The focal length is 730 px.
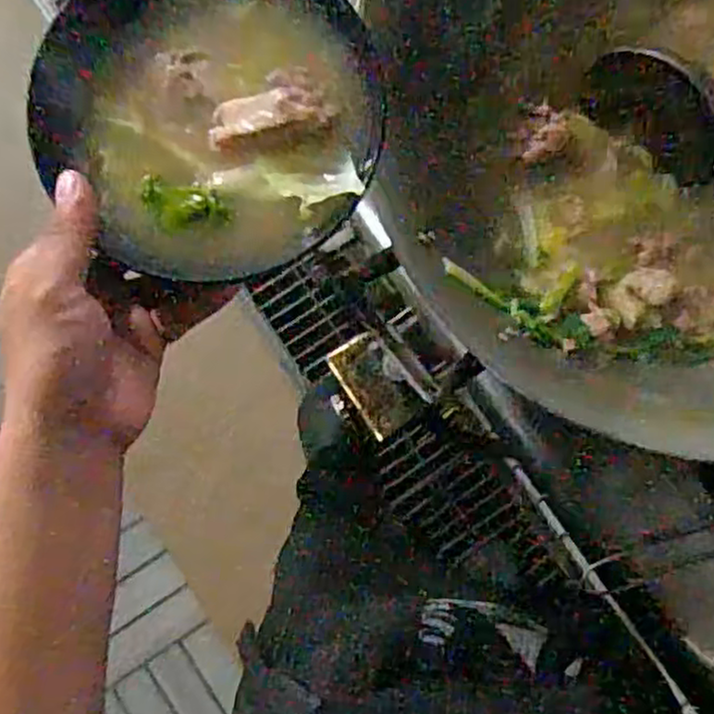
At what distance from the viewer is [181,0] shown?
0.388 m

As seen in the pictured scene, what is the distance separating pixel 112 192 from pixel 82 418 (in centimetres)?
12.1

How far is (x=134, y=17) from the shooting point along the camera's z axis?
384mm

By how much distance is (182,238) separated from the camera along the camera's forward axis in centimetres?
38.2

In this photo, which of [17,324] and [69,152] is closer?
[17,324]

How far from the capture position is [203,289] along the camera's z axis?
391mm

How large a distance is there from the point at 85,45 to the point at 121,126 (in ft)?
0.133

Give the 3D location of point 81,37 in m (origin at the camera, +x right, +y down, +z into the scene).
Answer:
(-0.135, -0.156, 0.380)

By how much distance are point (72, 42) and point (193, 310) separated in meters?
0.141

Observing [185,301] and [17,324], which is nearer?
[17,324]

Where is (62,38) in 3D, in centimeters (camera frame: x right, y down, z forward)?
(-14.3, -15.5, 37.7)

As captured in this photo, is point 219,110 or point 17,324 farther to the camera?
point 219,110

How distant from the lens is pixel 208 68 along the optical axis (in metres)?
0.387

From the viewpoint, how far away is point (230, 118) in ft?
1.224

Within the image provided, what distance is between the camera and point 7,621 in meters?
0.319

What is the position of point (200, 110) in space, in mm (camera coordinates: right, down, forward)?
(-77, -122, 380)

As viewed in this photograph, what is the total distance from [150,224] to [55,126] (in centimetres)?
6.3

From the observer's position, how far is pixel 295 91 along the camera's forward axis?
36.1 centimetres

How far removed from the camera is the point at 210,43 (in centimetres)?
39.0

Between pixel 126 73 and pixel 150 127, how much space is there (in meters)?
0.028

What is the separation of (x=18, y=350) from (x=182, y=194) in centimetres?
11.1
